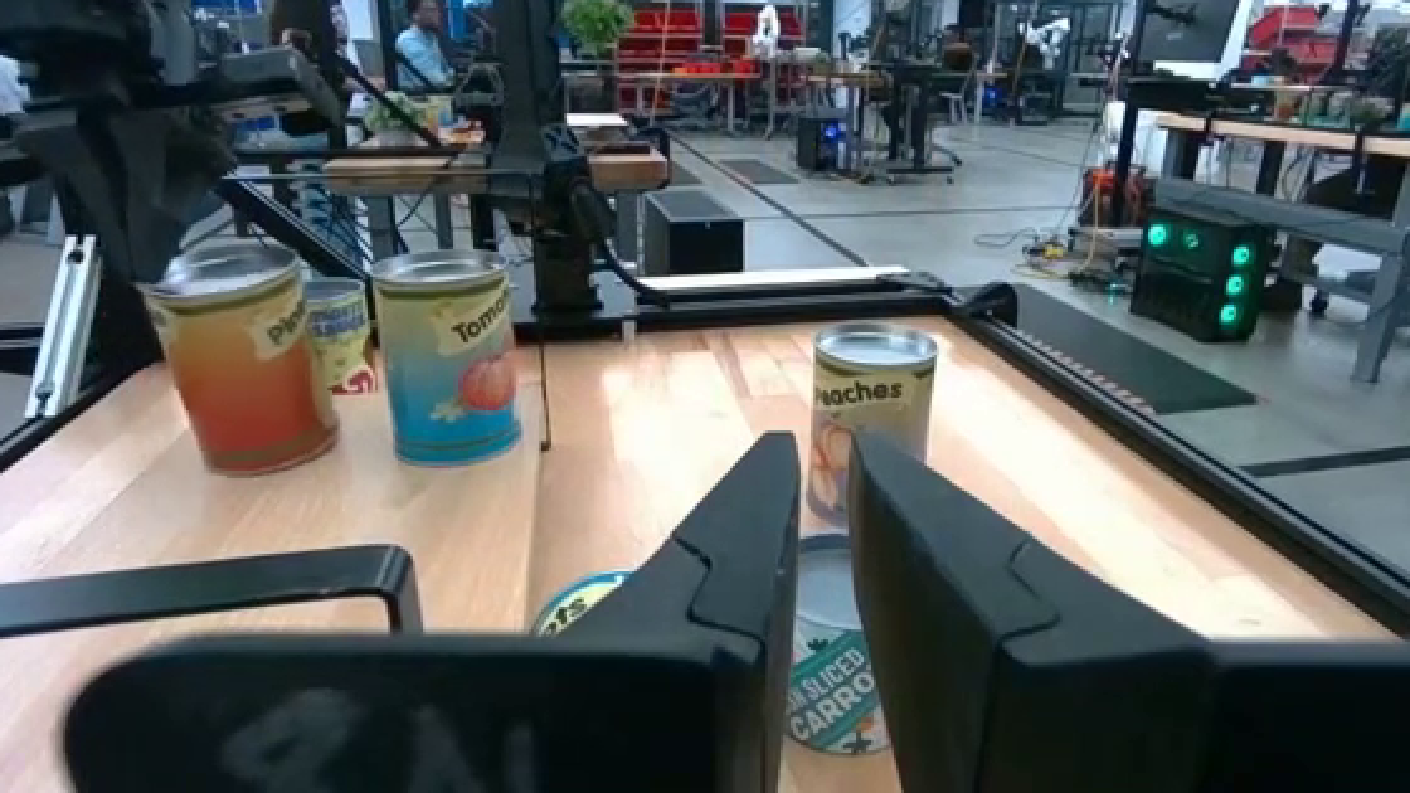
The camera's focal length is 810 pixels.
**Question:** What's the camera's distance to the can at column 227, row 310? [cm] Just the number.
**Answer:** 37.9

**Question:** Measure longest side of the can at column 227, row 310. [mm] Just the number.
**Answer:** 118

